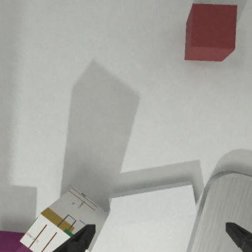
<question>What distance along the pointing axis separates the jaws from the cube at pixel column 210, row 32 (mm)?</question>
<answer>Approximately 115 mm.</answer>
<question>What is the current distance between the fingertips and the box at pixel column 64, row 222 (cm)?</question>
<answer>Approximately 13.3 cm.</answer>
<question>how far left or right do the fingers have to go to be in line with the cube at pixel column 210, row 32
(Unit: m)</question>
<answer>Right: 0.067 m.</answer>
